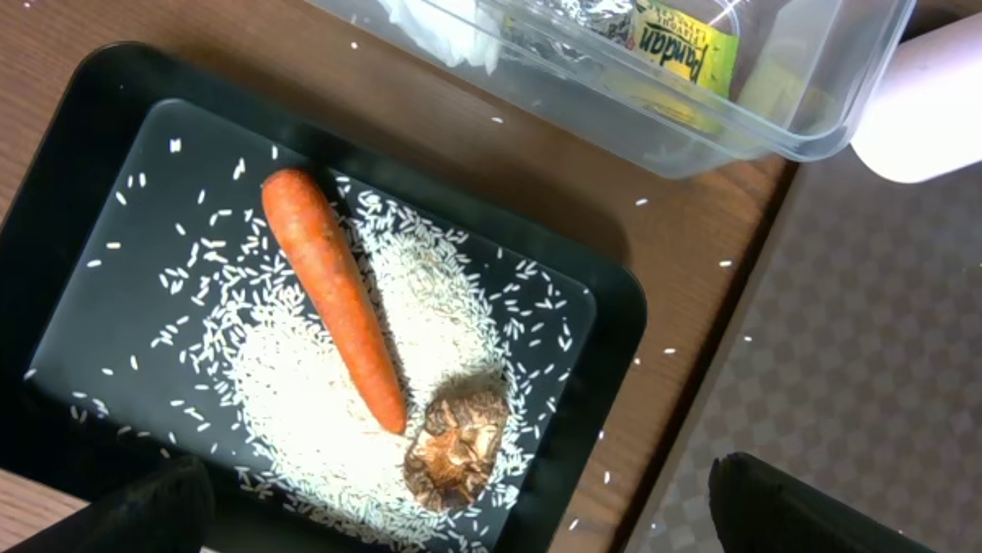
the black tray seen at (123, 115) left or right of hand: Left.
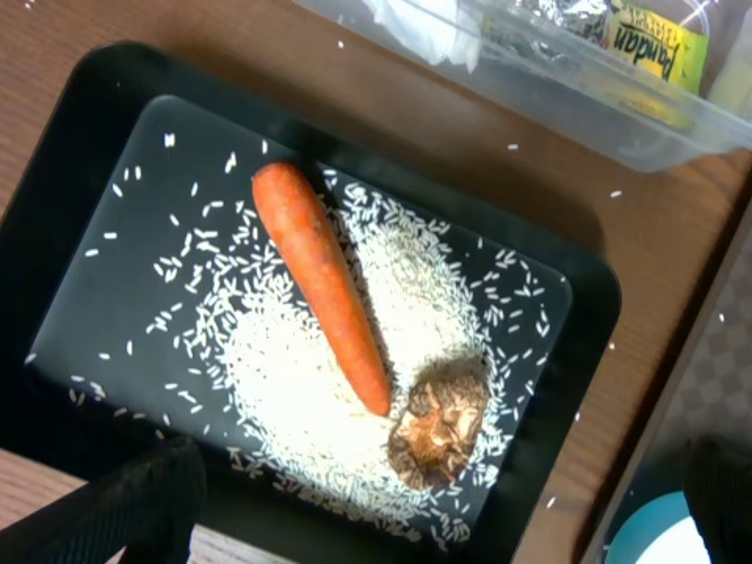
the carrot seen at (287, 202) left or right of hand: Left.
